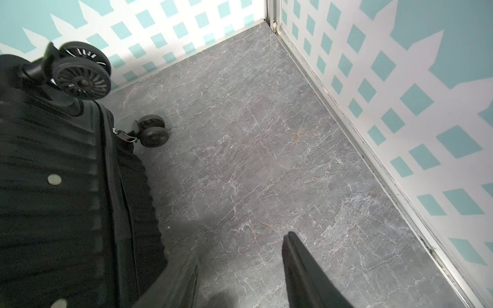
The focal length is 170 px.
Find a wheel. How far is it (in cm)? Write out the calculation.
Location: (81, 78)
Edges: (80, 98), (82, 57)
Size in pixels = sqrt((82 - 80)^2 + (98 - 57)^2) = 41 px
True size ≈ 4.8 cm
Distance from the camera = focal length * true size / size in pixels = 170 * 4.8 / 41 = 19.9 cm
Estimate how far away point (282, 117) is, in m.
0.349
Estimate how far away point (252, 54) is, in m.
0.426
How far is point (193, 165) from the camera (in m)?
0.341
